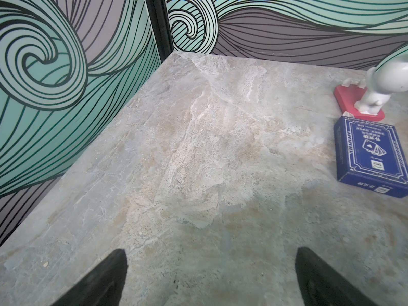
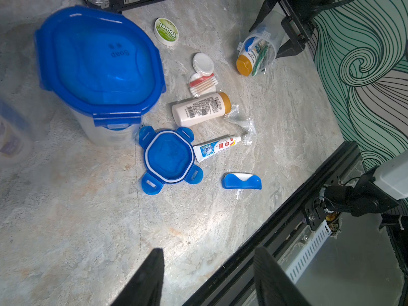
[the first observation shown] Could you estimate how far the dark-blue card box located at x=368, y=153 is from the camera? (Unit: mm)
181
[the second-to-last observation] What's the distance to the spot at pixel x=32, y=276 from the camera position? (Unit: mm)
165
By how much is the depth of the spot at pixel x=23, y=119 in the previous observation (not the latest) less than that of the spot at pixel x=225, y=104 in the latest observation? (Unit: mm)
125
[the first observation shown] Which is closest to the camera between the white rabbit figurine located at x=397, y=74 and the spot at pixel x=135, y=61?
white rabbit figurine located at x=397, y=74
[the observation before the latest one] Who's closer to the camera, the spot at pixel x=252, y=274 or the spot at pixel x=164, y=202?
spot at pixel x=252, y=274
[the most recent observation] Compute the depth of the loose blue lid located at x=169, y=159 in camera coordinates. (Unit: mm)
289
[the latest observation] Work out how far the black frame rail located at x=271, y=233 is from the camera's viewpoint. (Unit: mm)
364
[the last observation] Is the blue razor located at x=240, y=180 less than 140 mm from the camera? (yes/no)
no
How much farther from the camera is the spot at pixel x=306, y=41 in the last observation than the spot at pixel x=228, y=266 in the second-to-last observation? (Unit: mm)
189
